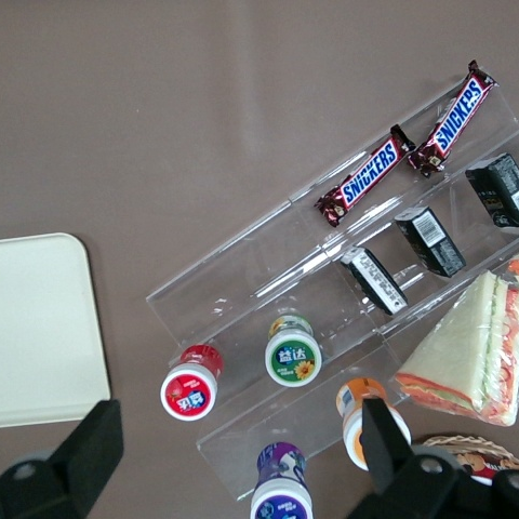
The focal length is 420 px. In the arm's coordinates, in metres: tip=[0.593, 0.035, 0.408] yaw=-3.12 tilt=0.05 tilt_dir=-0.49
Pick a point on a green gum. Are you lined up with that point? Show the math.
Green gum: pixel (294, 353)
Going straight down, the gripper lands at: (280, 268)
Offset right in the image ≈ 0.018 m
Offset up in the image ≈ -0.063 m
Image right, in the arm's axes = (cos(yaw), sin(yaw)) = (cos(-3.12), sin(-3.12)) = (-1.000, -0.022)
Image up, in the arm's axes = (-sin(yaw), cos(yaw)) = (0.022, -1.000)
Move = offset right × image right + offset up × image up = 0.018 × (-1.000, -0.022) + (-0.063) × (0.022, -1.000) = (-0.019, 0.063) m
Target = tip + move = (0.593, 0.035) + (-0.019, 0.063) = (0.574, 0.098) m
Length of the move = √((-0.019)² + 0.063²) = 0.066 m
Lined up (within 0.02 m)? 0.066 ≥ 0.02, so no
